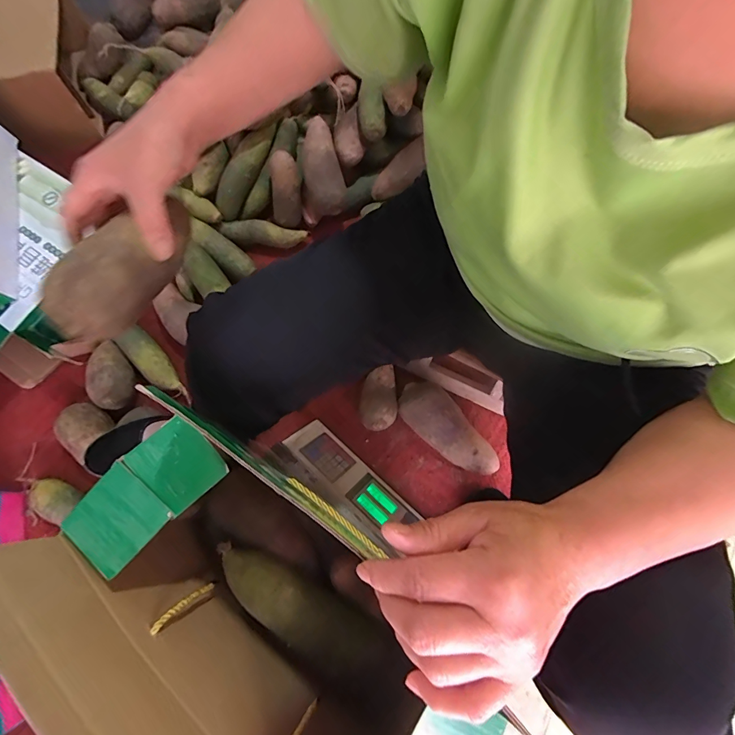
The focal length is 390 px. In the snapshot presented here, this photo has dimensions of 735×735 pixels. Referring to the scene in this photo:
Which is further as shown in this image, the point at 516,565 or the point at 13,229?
the point at 13,229

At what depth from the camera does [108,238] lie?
1.010ft

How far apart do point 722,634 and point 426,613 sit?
0.224 m

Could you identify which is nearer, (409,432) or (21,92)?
(409,432)

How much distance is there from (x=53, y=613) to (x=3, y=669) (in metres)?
0.036

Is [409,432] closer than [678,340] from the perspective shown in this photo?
No

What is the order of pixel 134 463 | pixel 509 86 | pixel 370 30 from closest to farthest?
pixel 509 86, pixel 370 30, pixel 134 463

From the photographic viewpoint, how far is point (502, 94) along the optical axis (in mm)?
205

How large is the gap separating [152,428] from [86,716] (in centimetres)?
41.6

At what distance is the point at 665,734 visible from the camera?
23.4 cm

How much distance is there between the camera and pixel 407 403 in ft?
2.130

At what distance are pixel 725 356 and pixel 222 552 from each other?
1.528ft

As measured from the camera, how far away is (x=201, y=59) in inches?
12.37

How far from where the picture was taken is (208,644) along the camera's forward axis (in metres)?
0.365

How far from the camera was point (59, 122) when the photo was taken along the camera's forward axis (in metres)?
0.852

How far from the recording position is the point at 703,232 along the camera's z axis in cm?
18.8

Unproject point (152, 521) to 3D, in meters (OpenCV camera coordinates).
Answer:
(-0.180, 0.129, 0.323)

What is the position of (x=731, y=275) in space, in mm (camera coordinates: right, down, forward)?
(176, -44, 187)

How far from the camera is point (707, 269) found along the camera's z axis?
0.634 ft

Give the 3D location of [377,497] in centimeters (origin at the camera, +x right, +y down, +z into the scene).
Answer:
(1.6, 21.5, 63.9)

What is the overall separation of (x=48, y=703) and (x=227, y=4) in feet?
4.739

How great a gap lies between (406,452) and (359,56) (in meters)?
0.564

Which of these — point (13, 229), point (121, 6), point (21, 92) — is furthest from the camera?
point (121, 6)
